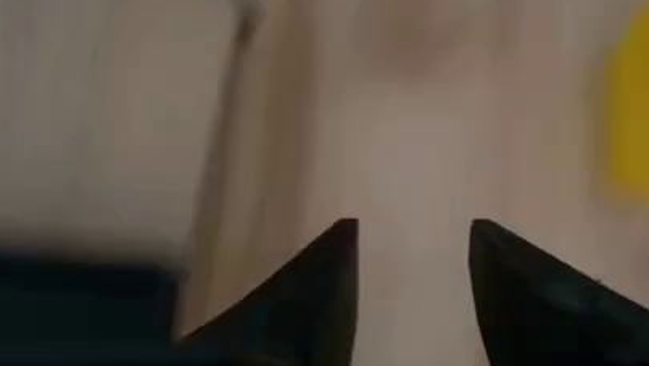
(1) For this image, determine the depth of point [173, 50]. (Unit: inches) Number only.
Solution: 10.5
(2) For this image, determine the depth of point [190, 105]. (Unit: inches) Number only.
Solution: 10.3
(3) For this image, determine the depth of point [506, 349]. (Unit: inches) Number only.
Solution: 3.4
